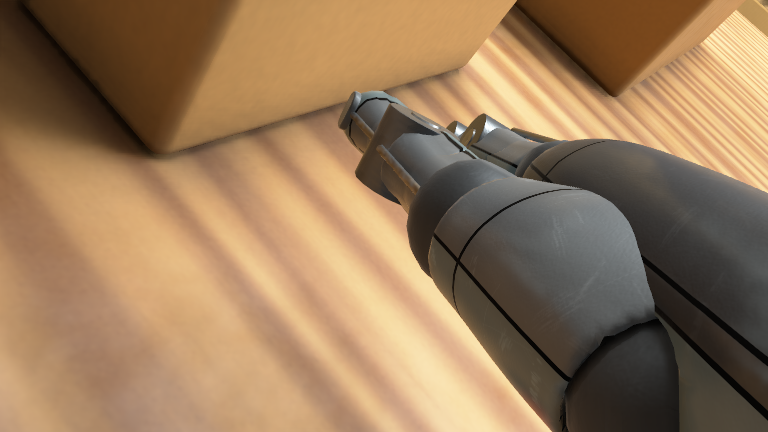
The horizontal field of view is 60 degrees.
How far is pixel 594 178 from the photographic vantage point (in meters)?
0.12

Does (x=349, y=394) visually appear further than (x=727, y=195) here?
Yes

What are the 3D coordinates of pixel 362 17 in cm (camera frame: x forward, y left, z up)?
(33.4, 1.1, 9.9)

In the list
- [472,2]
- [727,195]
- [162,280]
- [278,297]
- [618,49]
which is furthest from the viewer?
[618,49]

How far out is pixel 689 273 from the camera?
0.274 feet

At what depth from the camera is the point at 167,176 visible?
29.8 cm

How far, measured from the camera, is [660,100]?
0.81 meters

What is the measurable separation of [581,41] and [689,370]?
2.253 feet

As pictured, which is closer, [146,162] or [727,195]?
[727,195]

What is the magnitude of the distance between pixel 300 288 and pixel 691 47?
0.94m

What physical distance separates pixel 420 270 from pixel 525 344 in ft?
0.84

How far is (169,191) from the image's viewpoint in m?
0.29

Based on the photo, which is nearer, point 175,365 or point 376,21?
point 175,365

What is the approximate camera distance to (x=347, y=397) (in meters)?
0.27

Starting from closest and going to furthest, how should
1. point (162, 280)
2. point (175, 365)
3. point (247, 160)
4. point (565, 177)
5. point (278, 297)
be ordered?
point (565, 177), point (175, 365), point (162, 280), point (278, 297), point (247, 160)

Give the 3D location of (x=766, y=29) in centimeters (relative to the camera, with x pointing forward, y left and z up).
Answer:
(246.7, -140.9, 68.7)

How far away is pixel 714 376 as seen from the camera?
0.238ft

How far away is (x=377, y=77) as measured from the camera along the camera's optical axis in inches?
16.37

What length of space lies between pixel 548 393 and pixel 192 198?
235mm

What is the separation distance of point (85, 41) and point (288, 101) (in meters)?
0.10

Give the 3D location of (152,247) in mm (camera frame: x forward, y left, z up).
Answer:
(269, 93, -13)

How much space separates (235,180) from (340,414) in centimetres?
12.2

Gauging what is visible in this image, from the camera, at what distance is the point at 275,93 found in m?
0.33
